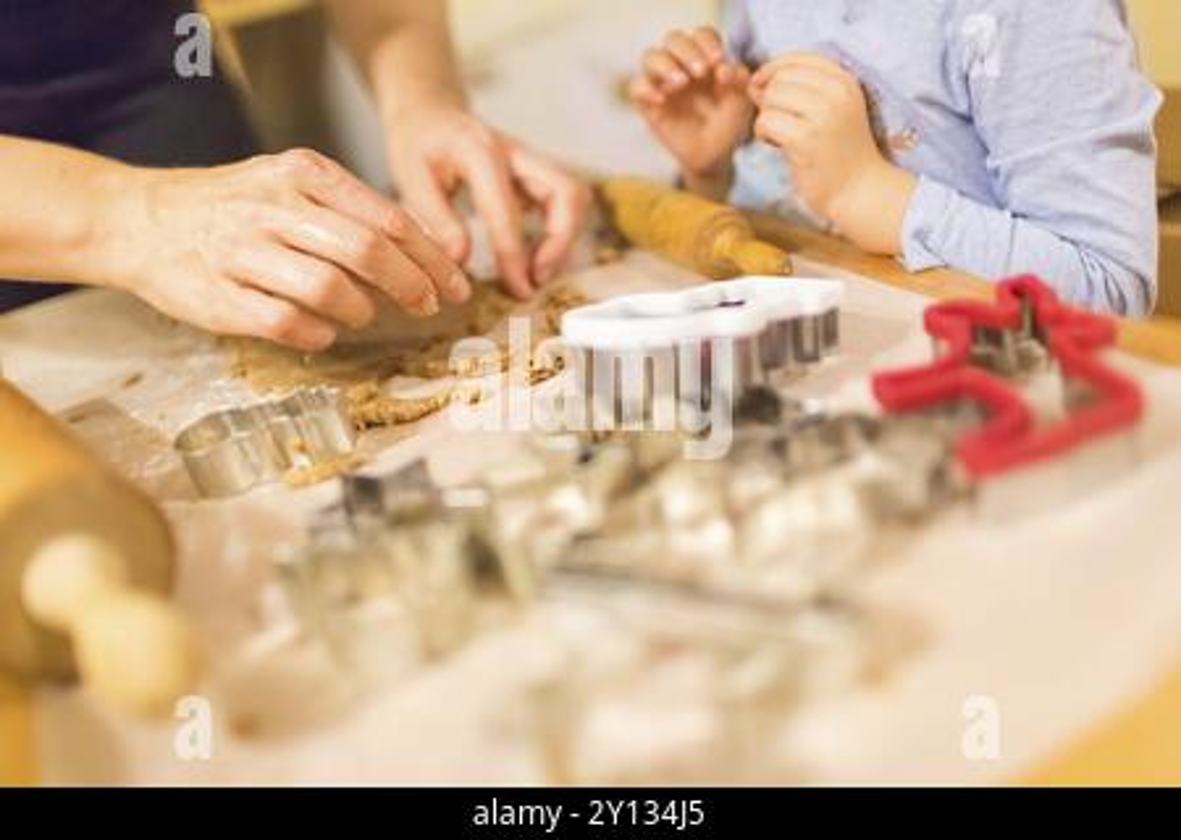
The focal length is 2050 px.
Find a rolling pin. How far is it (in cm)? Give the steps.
Location: (691, 229)
Edges: (599, 192), (791, 271)
Apparent size = sqrt((791 - 599)^2 + (271 - 192)^2) = 208 px
True size ≈ 11.7 cm
Distance = focal length * true size / apparent size = 2050 * 11.7 / 208 = 115.3 cm
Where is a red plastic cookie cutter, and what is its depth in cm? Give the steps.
Location: (1001, 395)
Edges: (877, 376), (1140, 389)
Apparent size = sqrt((1140 - 877)^2 + (389 - 376)^2) = 263 px
True size ≈ 12.0 cm
Distance = focal length * true size / apparent size = 2050 * 12.0 / 263 = 93.5 cm
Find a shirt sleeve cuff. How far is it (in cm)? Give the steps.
Location: (925, 227)
Edges: (917, 269), (935, 182)
Apparent size = sqrt((935 - 917)^2 + (269 - 182)^2) = 89 px
True size ≈ 4.9 cm
Distance = focal length * true size / apparent size = 2050 * 4.9 / 89 = 112.9 cm
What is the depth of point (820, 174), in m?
1.169
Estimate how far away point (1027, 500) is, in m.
0.885
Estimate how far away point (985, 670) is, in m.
0.836
